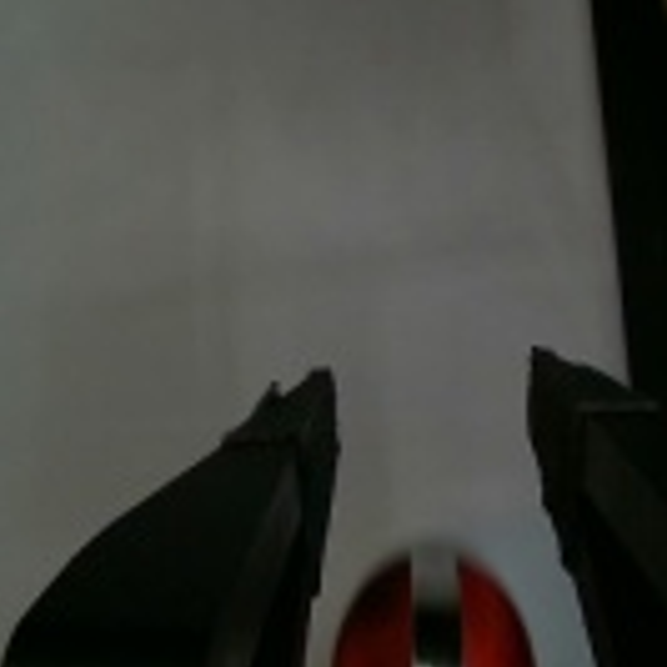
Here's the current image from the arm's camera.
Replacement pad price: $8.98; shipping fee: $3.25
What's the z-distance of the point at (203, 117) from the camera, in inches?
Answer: 9.8
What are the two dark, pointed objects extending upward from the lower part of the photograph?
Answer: The gripper's jaws
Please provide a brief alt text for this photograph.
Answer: Open gripper above a plain pale surface
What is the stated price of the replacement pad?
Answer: The stated price of the replacement pad is $8.98.
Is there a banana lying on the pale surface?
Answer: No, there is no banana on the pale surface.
